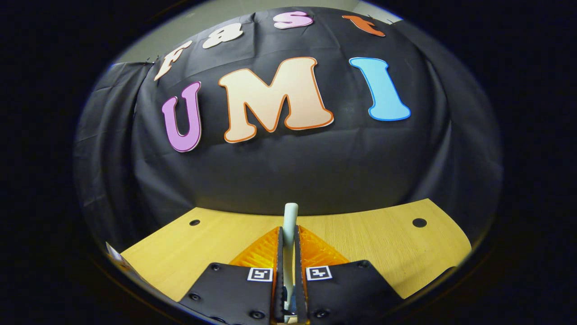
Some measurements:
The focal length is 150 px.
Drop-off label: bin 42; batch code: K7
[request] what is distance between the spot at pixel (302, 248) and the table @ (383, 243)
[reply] 33.5 cm.
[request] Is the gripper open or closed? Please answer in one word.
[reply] Closed
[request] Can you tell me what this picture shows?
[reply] A fisheye view of a gripper with orange fingers holding a pale, slender object over a wooden table, with colorful letters on a black cloth behind it.
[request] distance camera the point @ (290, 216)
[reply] 13.9 cm.
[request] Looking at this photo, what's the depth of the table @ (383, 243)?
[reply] 26.6 cm.
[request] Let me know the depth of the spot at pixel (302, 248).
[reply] 9.4 cm.
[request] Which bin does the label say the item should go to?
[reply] Bin 42
